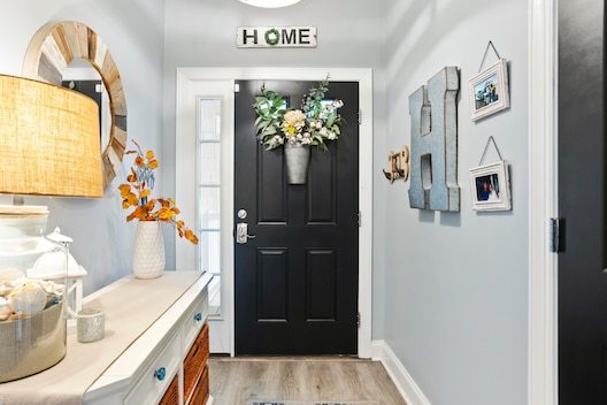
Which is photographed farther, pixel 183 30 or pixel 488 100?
pixel 183 30

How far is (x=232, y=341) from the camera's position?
2.81 metres

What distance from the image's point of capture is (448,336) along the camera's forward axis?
1807mm

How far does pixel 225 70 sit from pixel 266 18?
50 centimetres

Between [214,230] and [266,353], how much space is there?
1.02 meters

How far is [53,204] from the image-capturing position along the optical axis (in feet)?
4.58

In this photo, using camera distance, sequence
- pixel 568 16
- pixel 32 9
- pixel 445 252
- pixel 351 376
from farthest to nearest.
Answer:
1. pixel 351 376
2. pixel 445 252
3. pixel 32 9
4. pixel 568 16

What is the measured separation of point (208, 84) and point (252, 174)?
2.56 ft

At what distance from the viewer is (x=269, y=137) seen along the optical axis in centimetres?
277

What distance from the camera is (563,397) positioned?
1.14 m

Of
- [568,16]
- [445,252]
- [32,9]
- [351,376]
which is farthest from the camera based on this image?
[351,376]

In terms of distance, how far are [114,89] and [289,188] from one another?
54.4 inches

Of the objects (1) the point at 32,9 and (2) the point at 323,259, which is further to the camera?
(2) the point at 323,259

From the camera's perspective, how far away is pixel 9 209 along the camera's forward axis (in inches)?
33.8

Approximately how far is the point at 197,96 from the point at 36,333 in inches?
90.1

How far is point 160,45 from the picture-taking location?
2.72 m

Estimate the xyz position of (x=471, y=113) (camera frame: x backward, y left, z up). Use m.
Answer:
(-1.60, -0.71, 0.38)

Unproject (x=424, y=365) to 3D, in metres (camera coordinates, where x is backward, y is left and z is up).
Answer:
(-2.09, -0.67, -0.90)

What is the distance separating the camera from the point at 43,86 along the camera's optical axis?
2.58 feet

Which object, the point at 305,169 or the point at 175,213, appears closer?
the point at 175,213

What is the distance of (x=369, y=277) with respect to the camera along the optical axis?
9.38ft

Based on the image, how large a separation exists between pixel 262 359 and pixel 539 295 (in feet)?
6.89

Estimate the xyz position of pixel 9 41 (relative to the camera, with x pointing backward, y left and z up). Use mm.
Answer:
(-1174, 981, 536)
